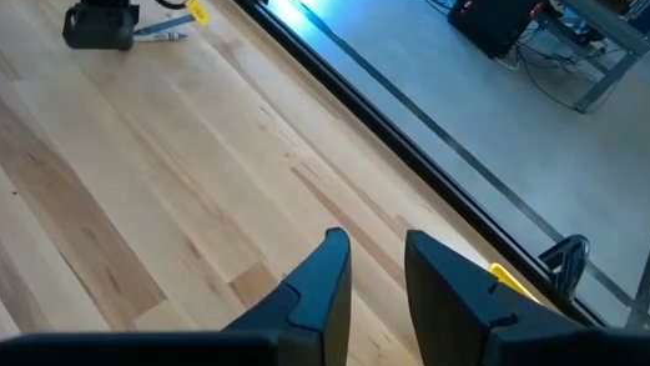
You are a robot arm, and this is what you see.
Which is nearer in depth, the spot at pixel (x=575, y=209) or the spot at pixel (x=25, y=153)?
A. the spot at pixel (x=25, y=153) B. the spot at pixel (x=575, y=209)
A
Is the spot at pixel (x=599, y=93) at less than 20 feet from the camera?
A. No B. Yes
B
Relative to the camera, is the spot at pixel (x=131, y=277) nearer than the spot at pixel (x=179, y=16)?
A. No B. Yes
B
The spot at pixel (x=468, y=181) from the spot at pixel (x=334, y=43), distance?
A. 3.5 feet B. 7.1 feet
A
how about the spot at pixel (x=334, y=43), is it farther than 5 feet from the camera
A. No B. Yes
B
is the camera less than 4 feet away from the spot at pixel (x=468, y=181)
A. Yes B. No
B
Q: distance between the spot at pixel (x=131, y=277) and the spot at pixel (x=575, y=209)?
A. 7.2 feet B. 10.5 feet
A
